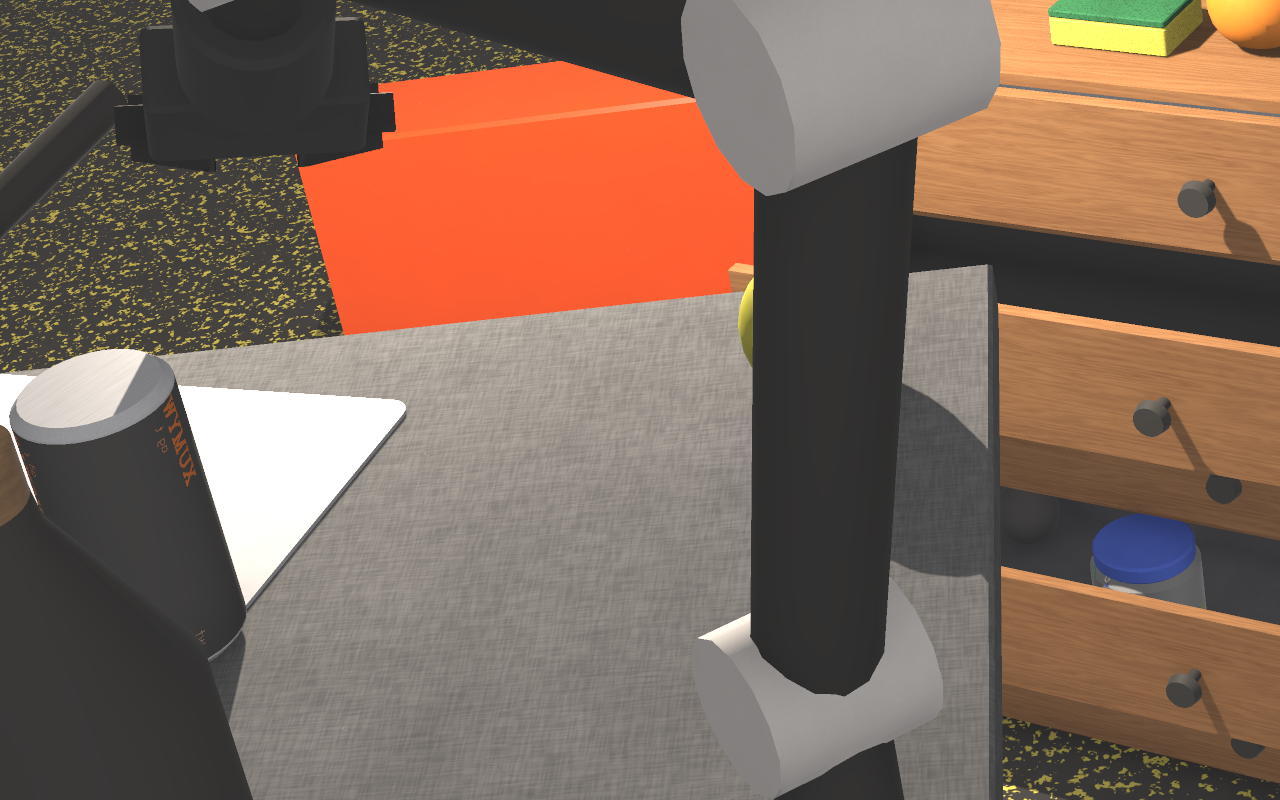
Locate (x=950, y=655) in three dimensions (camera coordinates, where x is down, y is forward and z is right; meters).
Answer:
(0.096, 1.082, 0.117)

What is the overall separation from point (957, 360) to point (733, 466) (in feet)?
0.383

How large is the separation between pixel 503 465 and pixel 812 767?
0.428m

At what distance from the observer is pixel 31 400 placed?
1.123 metres

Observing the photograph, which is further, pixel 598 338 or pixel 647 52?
pixel 598 338

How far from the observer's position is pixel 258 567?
121.9 cm

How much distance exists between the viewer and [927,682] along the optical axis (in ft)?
2.812

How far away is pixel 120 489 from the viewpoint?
111.1 centimetres

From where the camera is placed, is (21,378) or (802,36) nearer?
(802,36)

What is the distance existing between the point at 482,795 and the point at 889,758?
232mm

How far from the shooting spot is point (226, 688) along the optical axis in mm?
1151

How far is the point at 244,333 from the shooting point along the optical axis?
11.105 ft

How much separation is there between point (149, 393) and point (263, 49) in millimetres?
147

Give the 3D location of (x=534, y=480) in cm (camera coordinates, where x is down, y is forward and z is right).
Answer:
(3.5, 124.2, -4.6)

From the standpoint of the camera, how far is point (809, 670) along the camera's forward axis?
0.836 m

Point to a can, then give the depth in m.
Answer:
[131, 483], 1.111 m

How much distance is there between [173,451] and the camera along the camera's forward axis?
1.121m

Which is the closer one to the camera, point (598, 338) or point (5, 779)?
point (5, 779)
